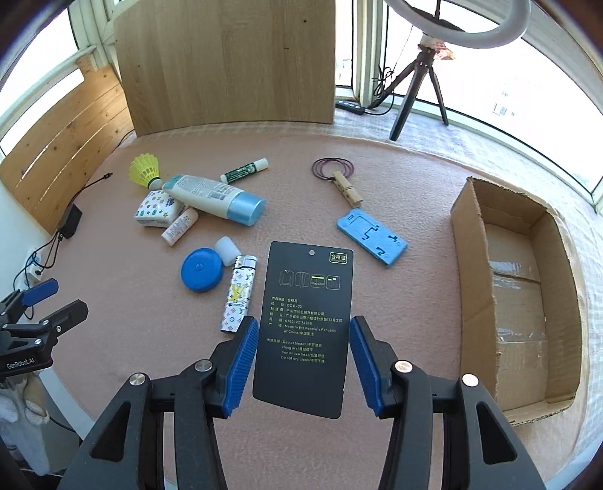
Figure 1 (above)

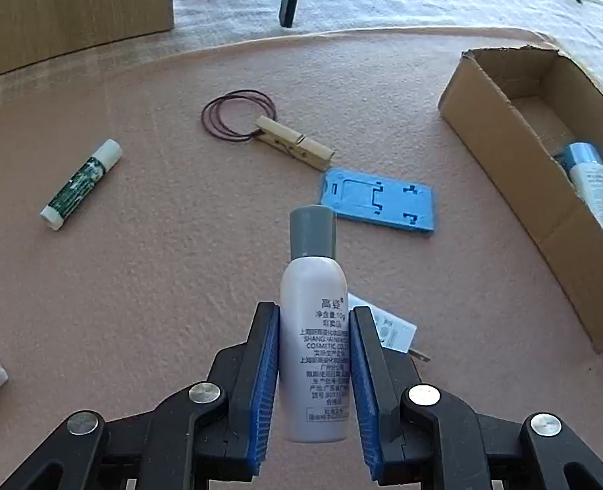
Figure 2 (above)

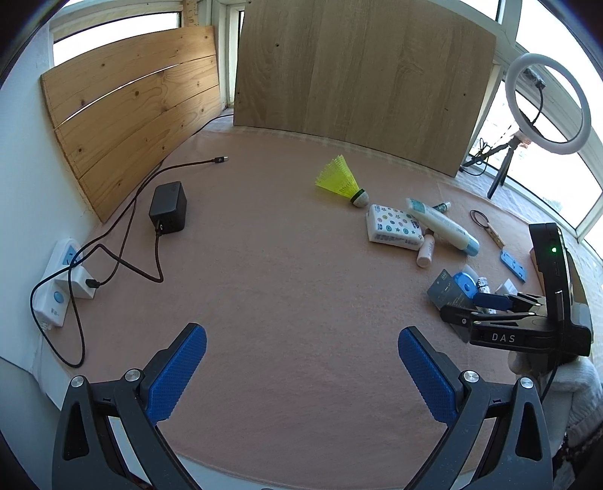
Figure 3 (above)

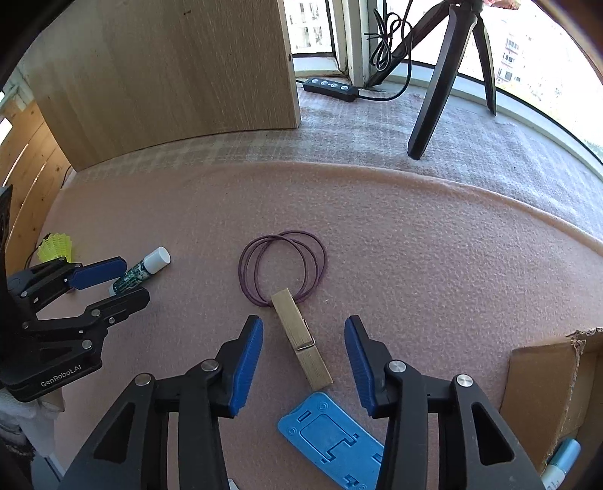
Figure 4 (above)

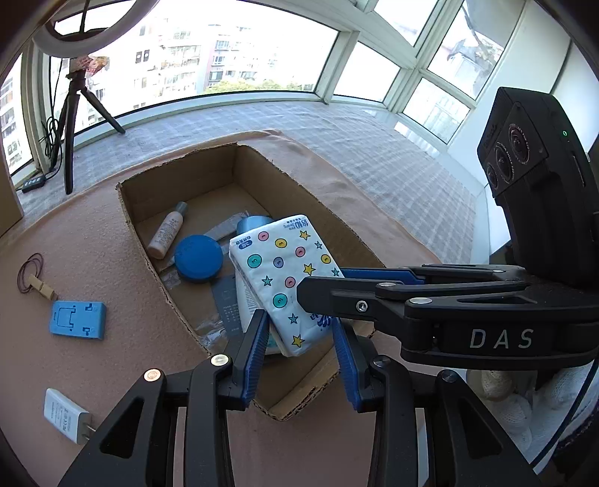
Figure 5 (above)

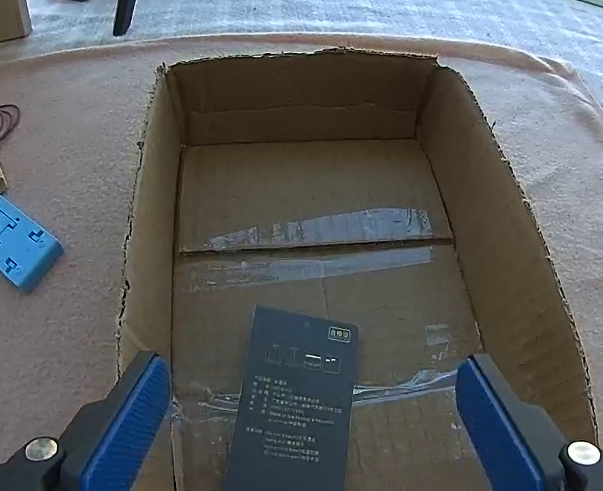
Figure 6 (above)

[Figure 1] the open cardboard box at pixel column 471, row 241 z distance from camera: 189 mm
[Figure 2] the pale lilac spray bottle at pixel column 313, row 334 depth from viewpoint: 110 mm
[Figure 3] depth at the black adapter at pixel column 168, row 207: 252 mm
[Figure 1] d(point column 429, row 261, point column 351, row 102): 397 mm
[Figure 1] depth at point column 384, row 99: 369 mm
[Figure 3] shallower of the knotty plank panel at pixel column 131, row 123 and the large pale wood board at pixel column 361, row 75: The knotty plank panel
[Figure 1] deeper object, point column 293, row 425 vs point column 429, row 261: Point column 429, row 261
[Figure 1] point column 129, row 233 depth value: 286 mm
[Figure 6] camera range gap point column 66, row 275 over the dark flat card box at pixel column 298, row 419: 38 mm
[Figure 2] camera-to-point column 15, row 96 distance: 268 mm
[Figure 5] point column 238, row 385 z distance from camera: 67 mm
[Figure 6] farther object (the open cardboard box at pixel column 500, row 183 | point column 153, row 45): Point column 153, row 45
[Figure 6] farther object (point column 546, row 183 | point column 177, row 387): Point column 546, row 183
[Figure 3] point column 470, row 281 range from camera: 261 mm
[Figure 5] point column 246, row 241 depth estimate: 123 mm
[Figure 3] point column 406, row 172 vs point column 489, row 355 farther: Point column 406, row 172
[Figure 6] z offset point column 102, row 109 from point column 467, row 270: 68 mm
